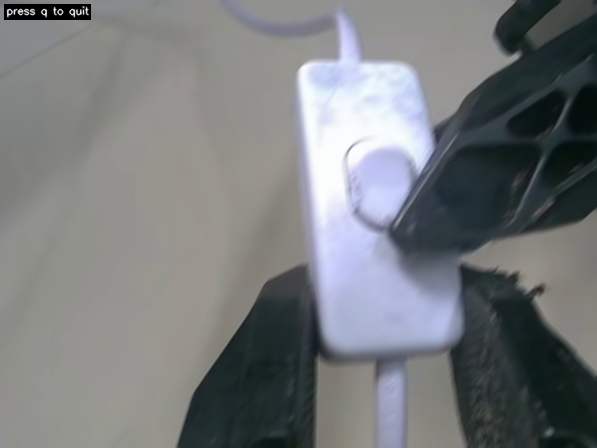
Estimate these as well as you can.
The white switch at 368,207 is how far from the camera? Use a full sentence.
From where the picture was taken, the white switch at 368,207 is about 8.7 cm away.
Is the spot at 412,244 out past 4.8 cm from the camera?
yep
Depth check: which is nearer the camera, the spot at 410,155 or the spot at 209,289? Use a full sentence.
Of the spot at 410,155 and the spot at 209,289, the camera is closer to the spot at 410,155.
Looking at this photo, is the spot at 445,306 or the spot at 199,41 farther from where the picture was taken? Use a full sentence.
Ranking the spot at 445,306 and the spot at 199,41 by depth, the farther comes out as the spot at 199,41.
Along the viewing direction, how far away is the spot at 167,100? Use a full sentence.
Looking through the camera, the spot at 167,100 is about 31.3 cm away.
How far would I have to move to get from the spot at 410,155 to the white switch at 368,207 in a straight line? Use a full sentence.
The 3D distance between the spot at 410,155 and the white switch at 368,207 comes to 1.4 cm.
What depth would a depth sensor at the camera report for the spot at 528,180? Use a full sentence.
The picture puts the spot at 528,180 at a depth of 7.5 cm.
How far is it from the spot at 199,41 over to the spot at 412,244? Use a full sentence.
The Euclidean distance from the spot at 199,41 to the spot at 412,244 measures 33.0 cm.
